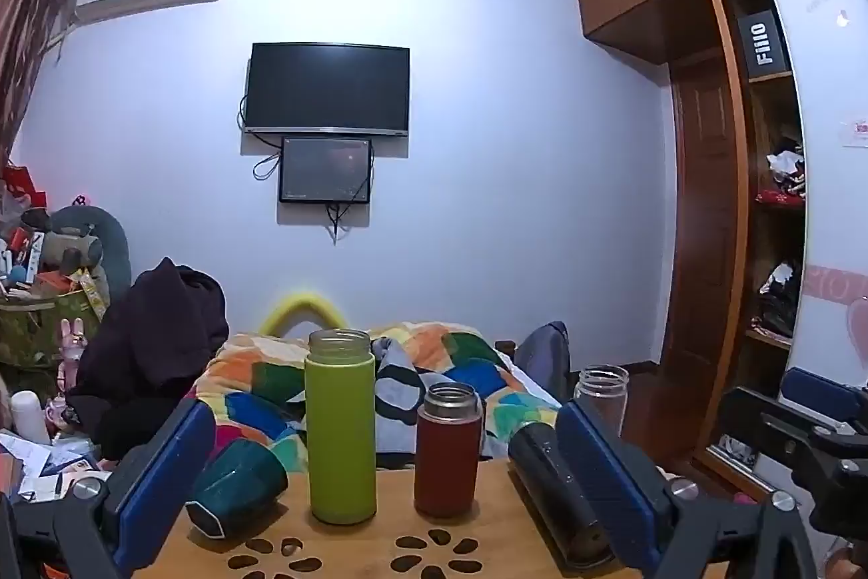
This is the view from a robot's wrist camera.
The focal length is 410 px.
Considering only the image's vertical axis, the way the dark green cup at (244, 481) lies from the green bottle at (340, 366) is down.
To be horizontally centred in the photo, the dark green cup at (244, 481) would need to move right.
